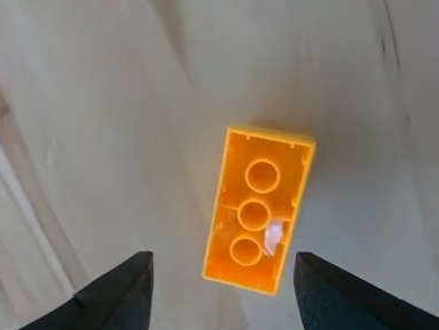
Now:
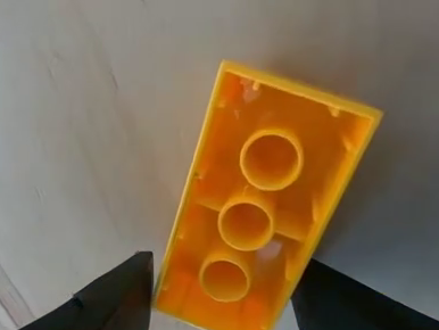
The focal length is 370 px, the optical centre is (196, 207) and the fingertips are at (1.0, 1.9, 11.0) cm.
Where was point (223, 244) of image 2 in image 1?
[243, 228]
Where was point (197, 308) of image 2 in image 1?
[230, 271]
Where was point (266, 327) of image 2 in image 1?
[276, 277]
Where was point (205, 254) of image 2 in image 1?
[233, 236]
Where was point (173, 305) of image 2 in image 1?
[215, 271]
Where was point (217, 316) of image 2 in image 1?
[243, 275]
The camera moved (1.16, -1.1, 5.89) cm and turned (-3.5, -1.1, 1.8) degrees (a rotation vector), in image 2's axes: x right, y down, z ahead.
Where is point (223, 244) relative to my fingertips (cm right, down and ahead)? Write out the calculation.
Match in image 1: (243, 228)
Lens distortion: small
Corrected for the turn = (243, 228) rotated by (3.5, 1.1, -1.8) degrees = (250, 204)
Parallax in y = 204 - 244 = -40 px
Pixels from centre = 204 - 207 = -3 px
Depth = (focal length · move down - pixels from centre · move ahead) / parallax = (370 · (-1.1) - (-3) · 5.89) / (-40) = (-407 - (-17.67)) / (-40) = -389.33 / (-40) = 9.7 cm
Right of the camera = (x - centre x) · depth / focal length = (223 - 196) · 9.7 / 370 = 0.7 cm
Down from the camera = (y - centre y) · depth / focal length = (244 - 207) · 9.7 / 370 = 1.0 cm
From the fingertips = (right, down, depth) - fingertips = (0.7, 1.0, 9.7) - (1.0, 1.9, 11.0) = (-0.3, -0.9, -1.3) cm
Between the fingers? maybe
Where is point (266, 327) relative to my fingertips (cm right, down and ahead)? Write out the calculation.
Match in image 1: (276, 277)
Lens distortion: small
Corrected for the turn = (276, 277) rotated by (3.5, 1.1, -1.8) degrees = (284, 251)
Parallax in y = 251 - 327 = -76 px
Pixels from centre = 251 - 207 = 44 px
Depth = (focal length · move down - pixels from centre · move ahead) / parallax = (370 · (-1.1) - 44 · 5.89) / (-76) = (-407 - 259.16) / (-76) = -666.16 / (-76) = 8.8 cm
Right of the camera = (x - centre x) · depth / focal length = (266 - 196) · 8.8 / 370 = 1.7 cm
Down from the camera = (y - centre y) · depth / focal length = (327 - 207) · 8.8 / 370 = 2.9 cm
From the fingertips = (right, down, depth) - fingertips = (1.7, 2.9, 8.8) - (1.0, 1.9, 11.0) = (0.7, 1.0, -2.2) cm
Between the fingers? yes
